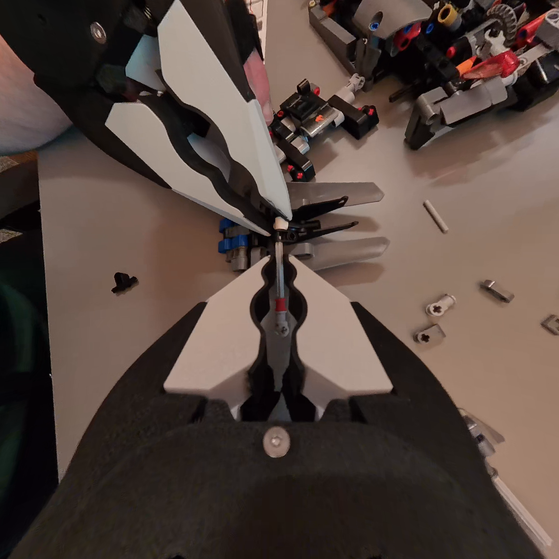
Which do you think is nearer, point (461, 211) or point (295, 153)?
point (461, 211)

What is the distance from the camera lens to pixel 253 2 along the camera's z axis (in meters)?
0.236

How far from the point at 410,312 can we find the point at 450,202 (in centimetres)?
7.7

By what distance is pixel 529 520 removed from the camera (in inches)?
4.31

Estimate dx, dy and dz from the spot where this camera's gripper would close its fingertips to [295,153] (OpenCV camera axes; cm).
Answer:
(1.2, -7.8, 2.1)

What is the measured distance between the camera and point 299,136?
0.181 meters

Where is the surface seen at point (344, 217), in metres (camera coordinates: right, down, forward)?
(0.047, -0.044, 0.169)

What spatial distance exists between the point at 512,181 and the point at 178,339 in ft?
0.679

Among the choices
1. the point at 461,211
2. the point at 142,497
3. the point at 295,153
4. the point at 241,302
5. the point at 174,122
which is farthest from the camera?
the point at 295,153

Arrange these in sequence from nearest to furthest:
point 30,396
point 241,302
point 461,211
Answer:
point 241,302
point 461,211
point 30,396

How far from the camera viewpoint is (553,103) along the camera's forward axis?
148 mm

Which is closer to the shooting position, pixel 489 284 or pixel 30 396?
pixel 489 284

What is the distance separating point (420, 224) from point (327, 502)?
16.0 cm

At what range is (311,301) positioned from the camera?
0.095 meters

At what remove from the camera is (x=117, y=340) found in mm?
197

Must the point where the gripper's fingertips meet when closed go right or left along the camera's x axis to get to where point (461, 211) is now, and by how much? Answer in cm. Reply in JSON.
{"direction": "right", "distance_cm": 11.6}

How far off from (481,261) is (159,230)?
242 millimetres

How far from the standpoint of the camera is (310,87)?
18.8 centimetres

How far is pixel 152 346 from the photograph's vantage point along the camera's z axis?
0.247 ft

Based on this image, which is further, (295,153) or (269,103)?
(295,153)

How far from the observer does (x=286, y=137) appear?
0.182m

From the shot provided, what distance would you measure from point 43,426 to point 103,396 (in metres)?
0.083

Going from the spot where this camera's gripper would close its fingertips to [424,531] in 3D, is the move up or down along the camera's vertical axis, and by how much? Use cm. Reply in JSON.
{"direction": "down", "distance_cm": 5.6}

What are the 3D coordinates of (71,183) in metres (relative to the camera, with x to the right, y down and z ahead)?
(-0.224, -0.104, 0.252)

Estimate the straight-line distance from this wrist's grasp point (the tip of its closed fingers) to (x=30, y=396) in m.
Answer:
0.257

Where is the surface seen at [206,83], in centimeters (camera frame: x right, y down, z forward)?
(-3.3, -8.7, 10.5)

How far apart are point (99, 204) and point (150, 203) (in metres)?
0.062
